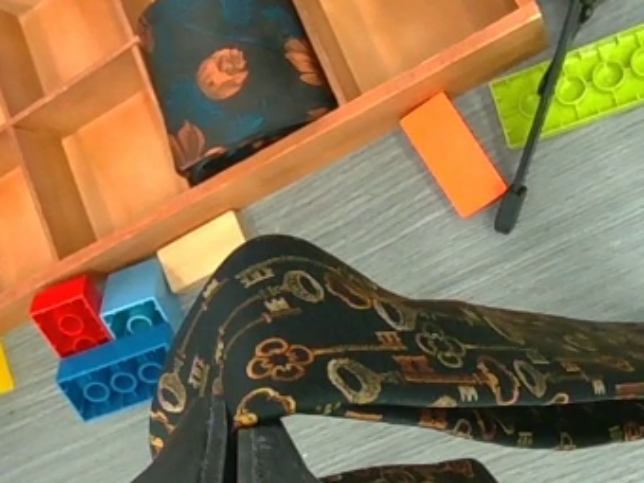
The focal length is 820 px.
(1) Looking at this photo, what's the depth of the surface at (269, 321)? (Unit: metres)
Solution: Around 0.150 metres
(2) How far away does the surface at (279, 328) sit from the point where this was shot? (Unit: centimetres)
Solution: Around 14.9 centimetres
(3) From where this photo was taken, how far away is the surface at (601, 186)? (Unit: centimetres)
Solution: Around 38.4 centimetres
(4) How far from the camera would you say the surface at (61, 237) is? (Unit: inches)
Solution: Around 16.8 inches
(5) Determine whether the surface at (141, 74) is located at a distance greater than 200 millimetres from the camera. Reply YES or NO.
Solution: YES
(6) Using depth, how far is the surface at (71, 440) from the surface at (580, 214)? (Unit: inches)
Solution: Around 11.9 inches
